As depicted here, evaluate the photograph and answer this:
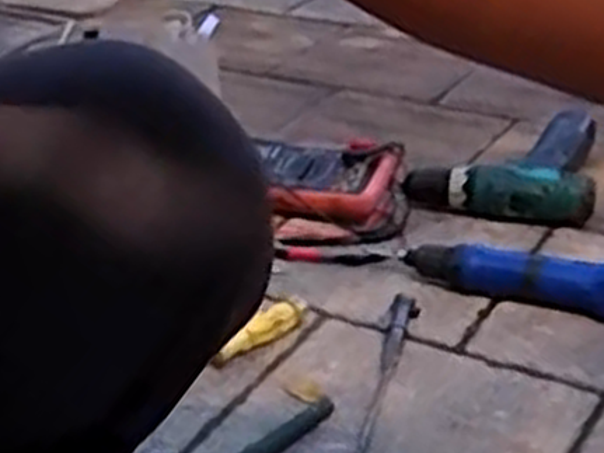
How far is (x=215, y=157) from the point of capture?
0.400 metres

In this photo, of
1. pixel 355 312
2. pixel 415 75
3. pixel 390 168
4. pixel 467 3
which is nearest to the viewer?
pixel 467 3

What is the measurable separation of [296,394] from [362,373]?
6.1cm

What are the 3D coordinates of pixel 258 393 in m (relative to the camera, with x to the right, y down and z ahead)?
(-0.035, 0.133, 0.866)

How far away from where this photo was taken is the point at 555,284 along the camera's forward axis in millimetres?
946

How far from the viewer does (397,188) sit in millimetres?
1129

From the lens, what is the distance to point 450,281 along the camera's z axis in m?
0.986

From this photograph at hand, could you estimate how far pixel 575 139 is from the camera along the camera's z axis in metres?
1.184

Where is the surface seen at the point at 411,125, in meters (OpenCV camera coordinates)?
(0.132, -0.122, 1.332)

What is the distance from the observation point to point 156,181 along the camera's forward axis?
38.3 centimetres

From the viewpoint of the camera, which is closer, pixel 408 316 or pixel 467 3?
pixel 467 3

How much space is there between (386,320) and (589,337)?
0.562ft

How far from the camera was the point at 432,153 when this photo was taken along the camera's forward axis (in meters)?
1.286

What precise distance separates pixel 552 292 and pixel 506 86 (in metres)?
0.505

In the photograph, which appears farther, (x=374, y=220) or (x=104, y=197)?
(x=374, y=220)

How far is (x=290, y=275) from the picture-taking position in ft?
3.336

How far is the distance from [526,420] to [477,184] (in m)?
0.323

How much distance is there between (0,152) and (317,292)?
0.639m

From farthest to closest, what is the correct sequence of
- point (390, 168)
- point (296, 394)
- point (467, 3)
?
point (390, 168) → point (296, 394) → point (467, 3)

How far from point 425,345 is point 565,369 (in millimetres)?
116

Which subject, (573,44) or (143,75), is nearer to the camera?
(573,44)

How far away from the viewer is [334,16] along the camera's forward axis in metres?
1.732

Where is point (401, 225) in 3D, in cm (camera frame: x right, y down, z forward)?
(10.0, -0.1, 110.8)
